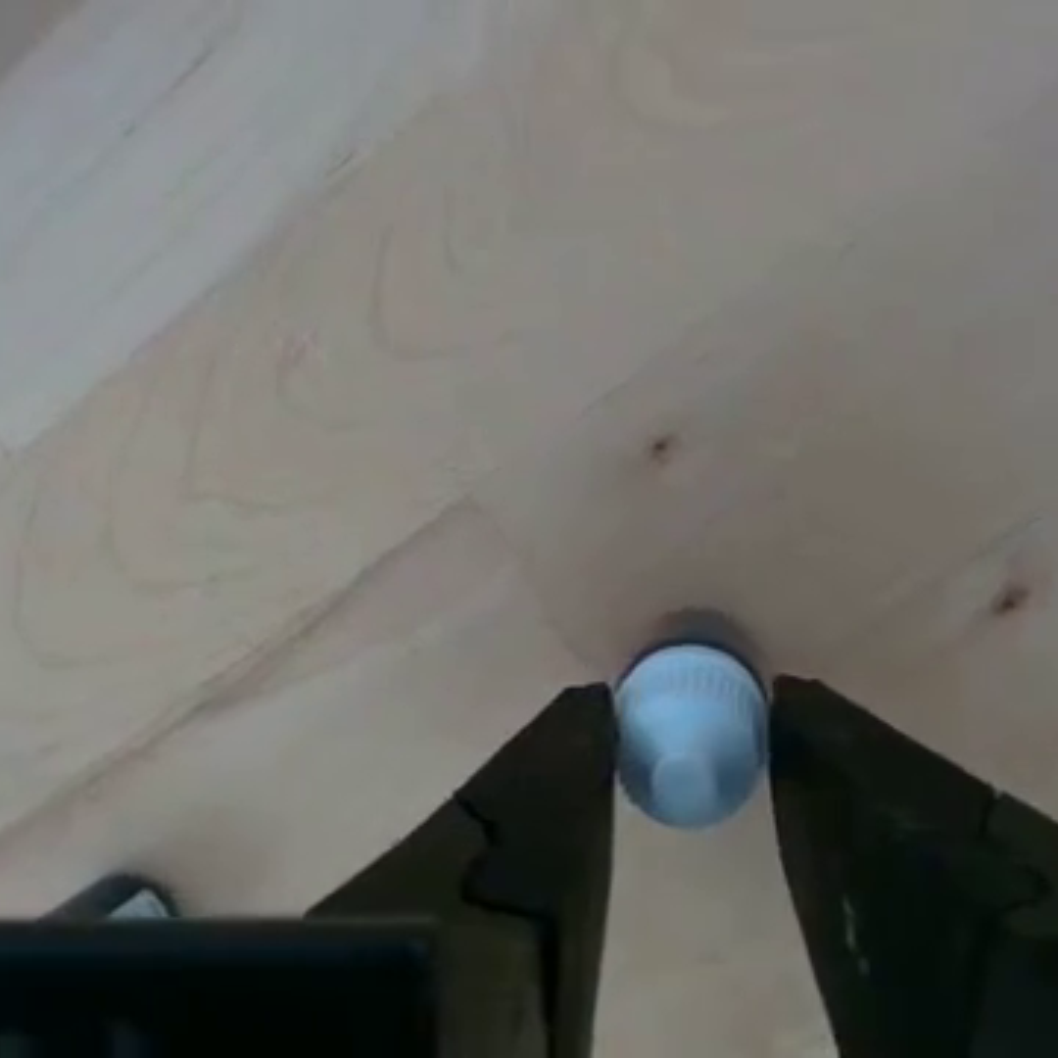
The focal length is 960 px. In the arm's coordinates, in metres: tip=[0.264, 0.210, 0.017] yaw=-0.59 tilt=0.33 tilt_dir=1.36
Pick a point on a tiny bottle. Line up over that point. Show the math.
Tiny bottle: at (692, 724)
Spot straight below the gripper: (683, 705)
Offset right in the image ~ 0.001 m
Offset up in the image ~ 0.001 m
Image right, in the arm's axes = (cos(yaw), sin(yaw)) = (cos(-0.59), sin(-0.59)) = (0.831, -0.556)
Image up, in the arm's axes = (-sin(yaw), cos(yaw)) = (0.556, 0.831)
Move = offset right * image right + offset up * image up = 0.001 * (0.831, -0.556) + 0.001 * (0.556, 0.831) = (0.001, 0.000) m
Target = tip + move = (0.264, 0.210) + (0.001, 0.000) = (0.265, 0.210) m
Distance to move = sqrt(0.001**2 + 0.000**2) = 0.001 m
Already lined up (within 0.02 m)? 0.001 < 0.02, so yes
